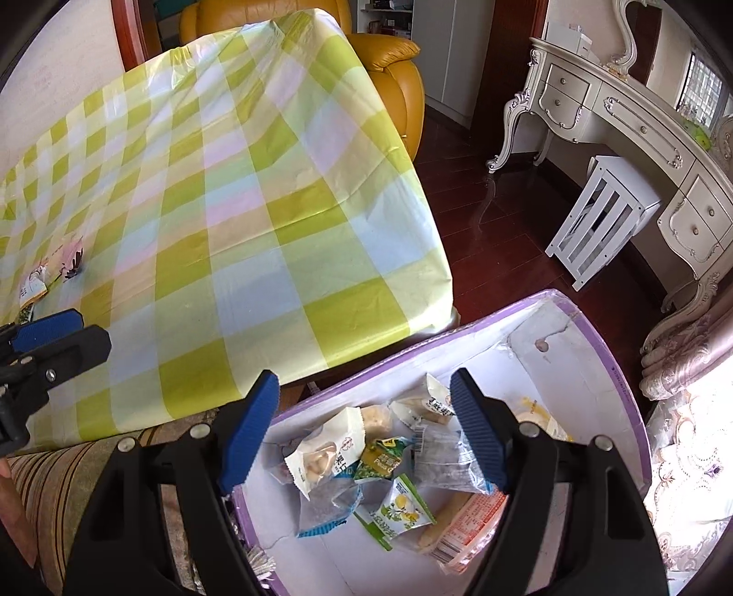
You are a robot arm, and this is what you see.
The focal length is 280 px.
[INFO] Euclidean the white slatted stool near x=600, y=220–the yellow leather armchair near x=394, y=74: 0.917 m
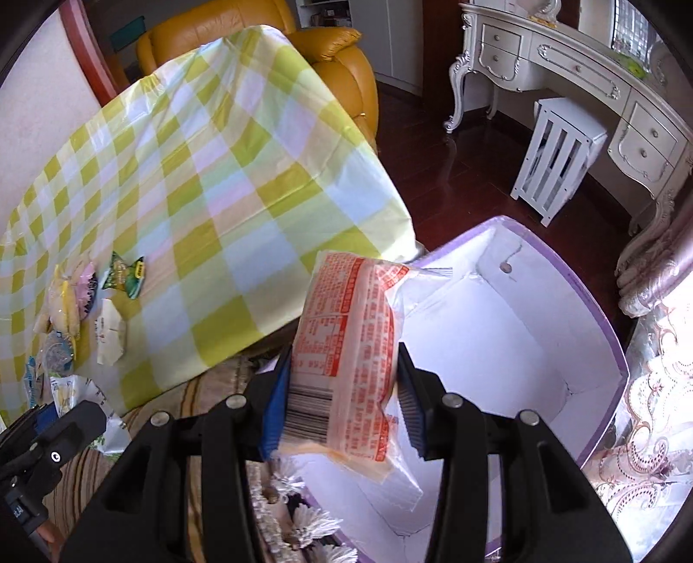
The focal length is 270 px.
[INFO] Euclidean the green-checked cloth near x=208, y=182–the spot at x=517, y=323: 0.447 m
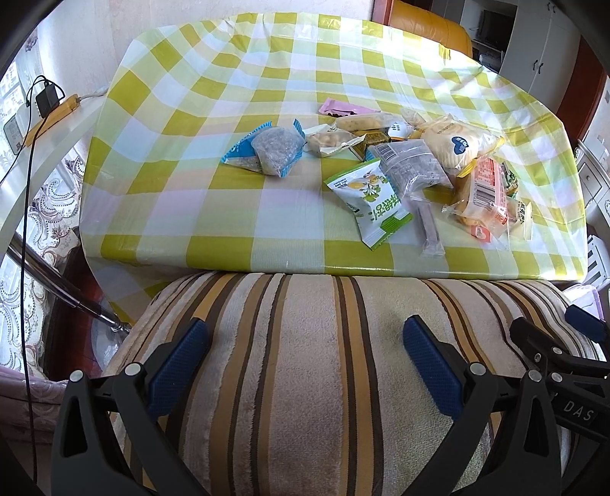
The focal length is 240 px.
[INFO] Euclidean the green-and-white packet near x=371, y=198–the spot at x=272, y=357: 0.139 m
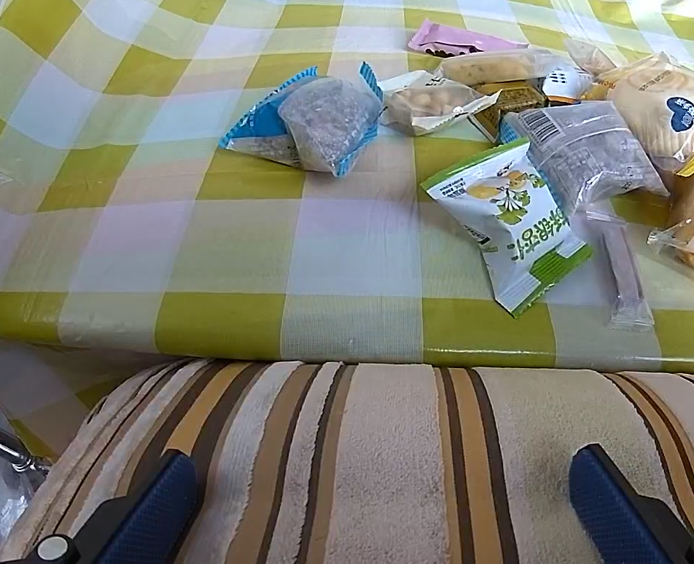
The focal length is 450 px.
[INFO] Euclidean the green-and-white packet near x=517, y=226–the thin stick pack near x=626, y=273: 0.065 m
